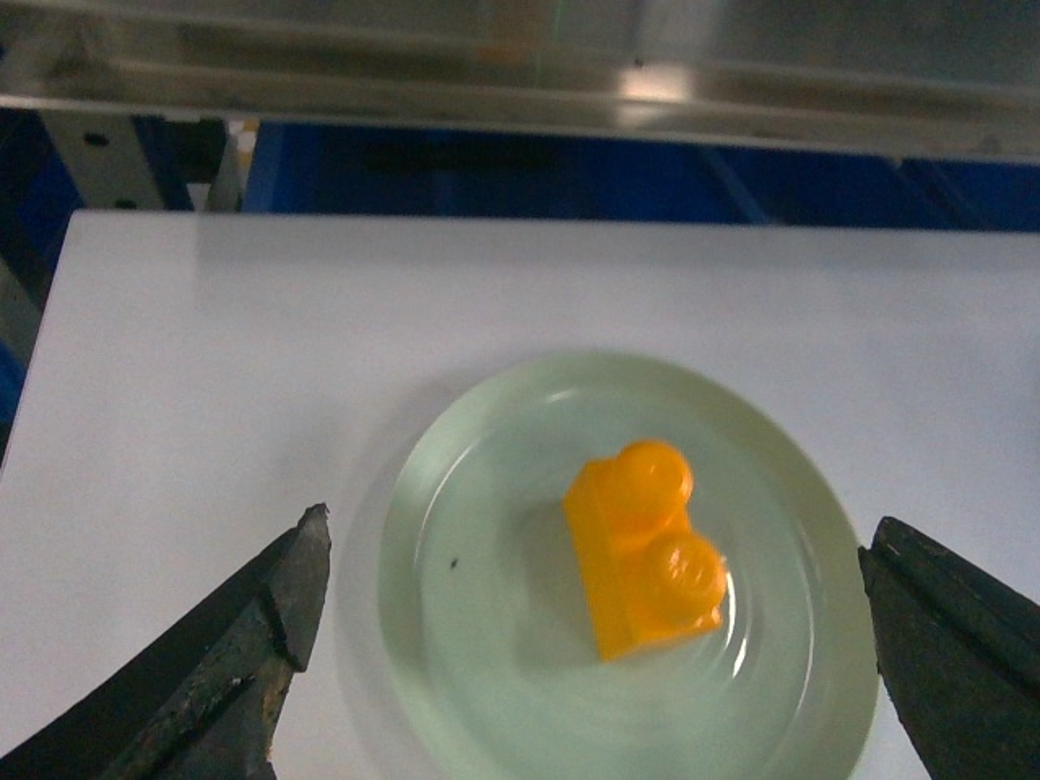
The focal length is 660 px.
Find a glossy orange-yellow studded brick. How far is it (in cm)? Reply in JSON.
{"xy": [647, 546], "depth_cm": 20.7}
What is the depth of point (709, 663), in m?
0.24
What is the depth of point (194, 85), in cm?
23.9
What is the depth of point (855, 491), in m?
0.30
